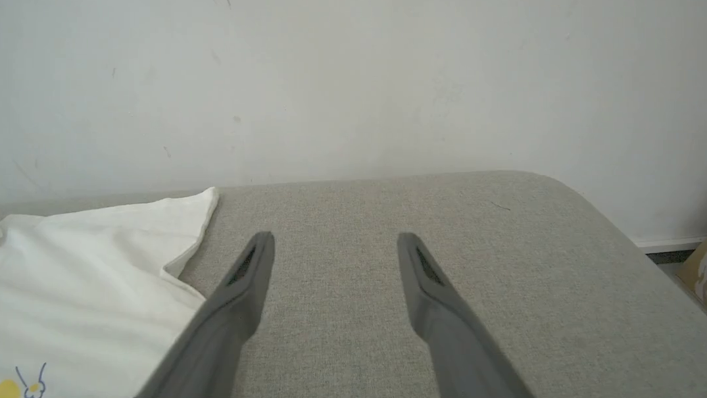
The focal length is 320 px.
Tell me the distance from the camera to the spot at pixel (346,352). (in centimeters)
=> 22.2 cm
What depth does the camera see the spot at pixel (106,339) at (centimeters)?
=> 21.6 cm
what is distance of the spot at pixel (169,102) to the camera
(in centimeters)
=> 46.0 cm
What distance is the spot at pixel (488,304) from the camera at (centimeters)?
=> 25.9 cm
